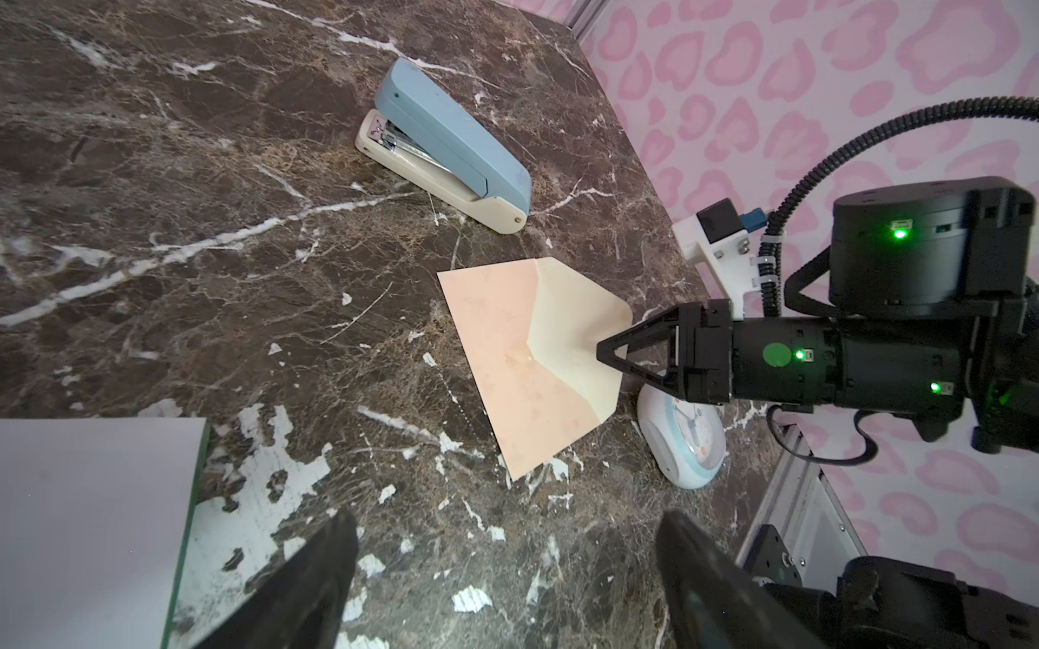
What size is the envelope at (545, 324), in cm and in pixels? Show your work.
Actual size ≈ 16.2 cm
Edges: (522, 259), (585, 434)
Size in pixels = √((585 − 522)² + (434 − 259)²) = 186 px
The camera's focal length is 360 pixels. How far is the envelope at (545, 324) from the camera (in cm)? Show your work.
Distance from the camera = focal length × actual size / size in pixels = 360 × 16.2 / 186 = 31.4 cm
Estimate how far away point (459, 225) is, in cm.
32.4
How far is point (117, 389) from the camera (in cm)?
17.3
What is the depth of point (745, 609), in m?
0.062
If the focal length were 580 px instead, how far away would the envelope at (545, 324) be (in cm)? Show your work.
Distance from the camera = focal length × actual size / size in pixels = 580 × 16.2 / 186 = 50.5 cm
